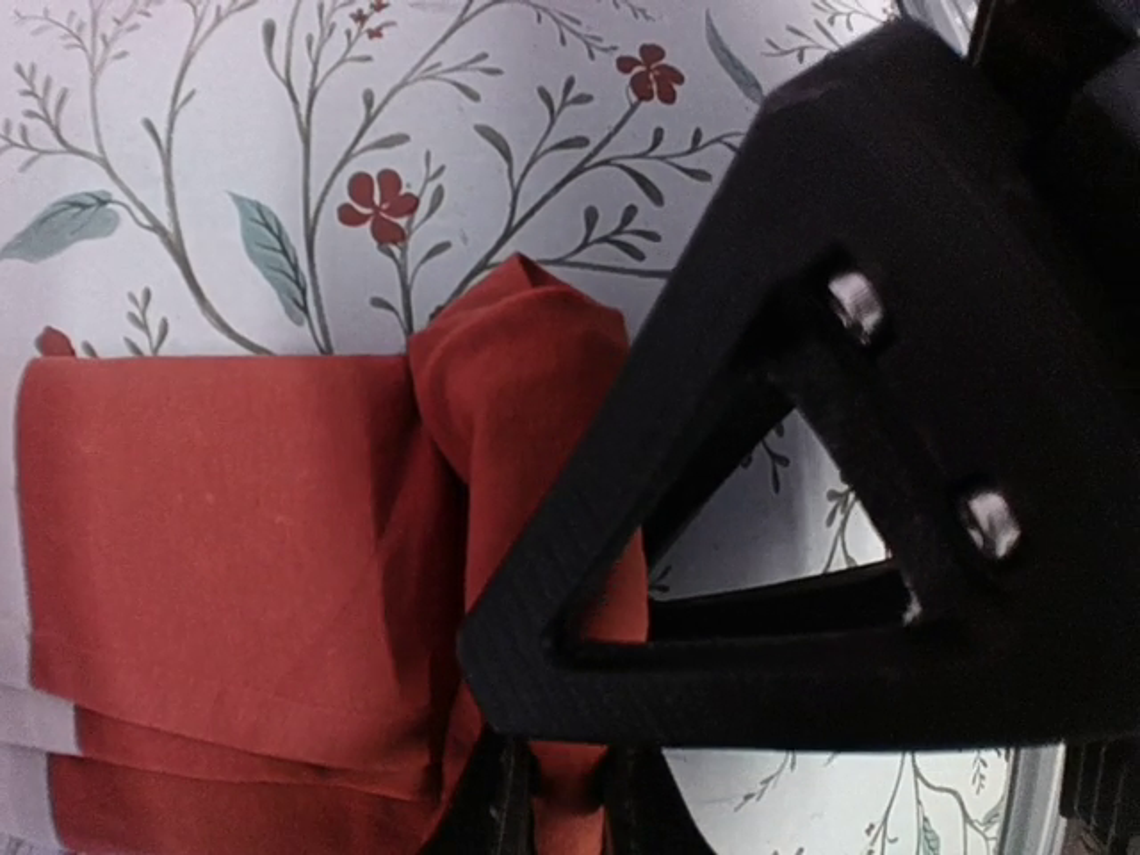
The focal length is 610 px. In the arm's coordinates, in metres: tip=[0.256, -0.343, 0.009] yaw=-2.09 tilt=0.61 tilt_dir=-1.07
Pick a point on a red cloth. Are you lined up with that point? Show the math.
Red cloth: pixel (262, 538)
Going straight down, the gripper lands at: (567, 725)
Gap right in the picture ~ -0.048 m
Gap up in the picture ~ 0.032 m
Picture right, in the arm's axes = (cos(yaw), sin(yaw)) = (cos(-2.09), sin(-2.09)) = (-0.496, -0.868)
Picture up, in the arm's axes = (-sin(yaw), cos(yaw)) = (0.868, -0.496)
Move = gap right * picture right + gap up * picture up = -0.048 * (-0.496, -0.868) + 0.032 * (0.868, -0.496) = (0.052, 0.026) m
Goal = tip + move = (0.256, -0.343) + (0.052, 0.026) = (0.308, -0.317) m
Distance to move = sqrt(0.052**2 + 0.026**2) = 0.058 m
Lined up (within 0.02 m)? 0.058 >= 0.02, so no
